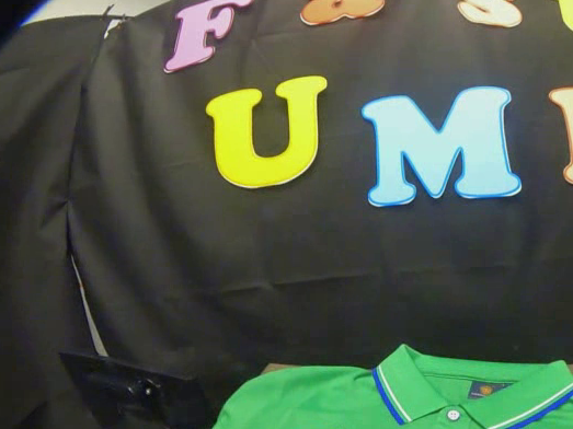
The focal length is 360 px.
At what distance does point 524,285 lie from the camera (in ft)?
2.15

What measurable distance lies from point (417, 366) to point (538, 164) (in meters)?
0.63

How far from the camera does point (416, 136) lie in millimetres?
771

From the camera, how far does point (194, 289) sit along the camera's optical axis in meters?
0.94

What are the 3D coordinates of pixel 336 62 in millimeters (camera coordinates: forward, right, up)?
(860, 83, 451)

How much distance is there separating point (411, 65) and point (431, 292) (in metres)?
0.64

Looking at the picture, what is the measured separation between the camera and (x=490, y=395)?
0.21 m

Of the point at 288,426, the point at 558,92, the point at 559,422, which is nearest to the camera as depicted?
the point at 559,422

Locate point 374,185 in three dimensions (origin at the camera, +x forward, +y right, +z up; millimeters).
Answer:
(820, 199, 78)

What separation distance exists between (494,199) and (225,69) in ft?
2.72

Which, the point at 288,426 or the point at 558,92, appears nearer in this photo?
the point at 288,426

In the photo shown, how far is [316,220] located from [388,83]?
41.7 centimetres

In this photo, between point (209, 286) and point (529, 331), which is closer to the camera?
point (529, 331)

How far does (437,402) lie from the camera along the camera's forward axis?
0.744ft

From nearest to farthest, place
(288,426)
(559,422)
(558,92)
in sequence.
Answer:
(559,422) < (288,426) < (558,92)

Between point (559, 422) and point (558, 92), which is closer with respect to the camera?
point (559, 422)

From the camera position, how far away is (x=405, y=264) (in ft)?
2.56

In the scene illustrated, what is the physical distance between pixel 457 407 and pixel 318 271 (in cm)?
65.1

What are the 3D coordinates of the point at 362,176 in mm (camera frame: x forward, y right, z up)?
(832, 172, 102)

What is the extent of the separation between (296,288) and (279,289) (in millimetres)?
44

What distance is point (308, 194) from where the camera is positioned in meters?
0.88

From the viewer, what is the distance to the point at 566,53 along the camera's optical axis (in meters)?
0.61

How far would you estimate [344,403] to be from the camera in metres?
0.26
